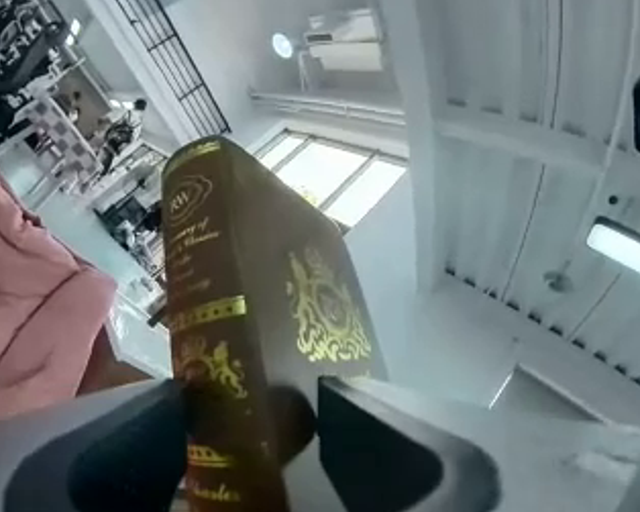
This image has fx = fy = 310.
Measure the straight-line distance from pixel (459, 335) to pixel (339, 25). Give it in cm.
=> 485 cm
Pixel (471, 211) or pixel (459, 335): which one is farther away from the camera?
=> pixel (459, 335)
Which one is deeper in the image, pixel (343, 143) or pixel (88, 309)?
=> pixel (343, 143)
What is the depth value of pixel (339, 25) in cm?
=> 437 cm
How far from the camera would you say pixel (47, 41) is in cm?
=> 122 cm
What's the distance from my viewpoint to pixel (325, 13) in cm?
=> 476 cm
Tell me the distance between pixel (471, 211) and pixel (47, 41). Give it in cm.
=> 336 cm
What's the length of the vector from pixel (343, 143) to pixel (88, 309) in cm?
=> 586 cm
